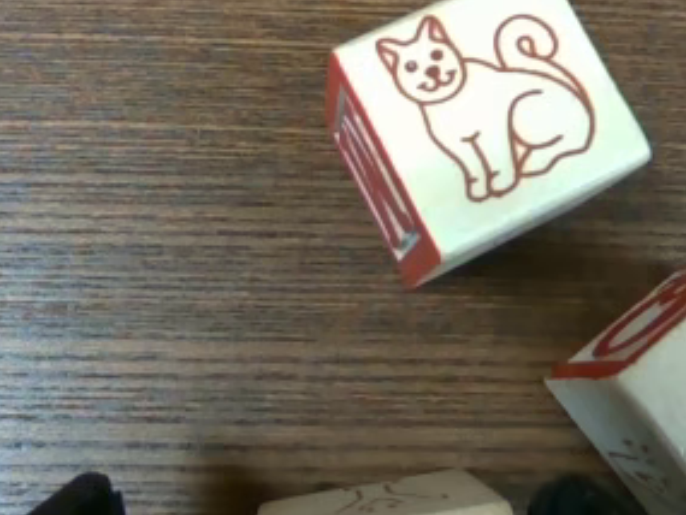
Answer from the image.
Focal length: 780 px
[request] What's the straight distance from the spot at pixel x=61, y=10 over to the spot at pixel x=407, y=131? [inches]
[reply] 2.7
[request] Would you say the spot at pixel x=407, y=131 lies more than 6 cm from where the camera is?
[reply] Yes.
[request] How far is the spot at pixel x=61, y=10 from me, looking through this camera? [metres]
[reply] 0.128
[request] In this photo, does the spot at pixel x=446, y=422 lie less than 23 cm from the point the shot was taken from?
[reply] Yes.
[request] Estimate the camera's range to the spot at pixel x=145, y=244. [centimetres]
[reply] 12.3
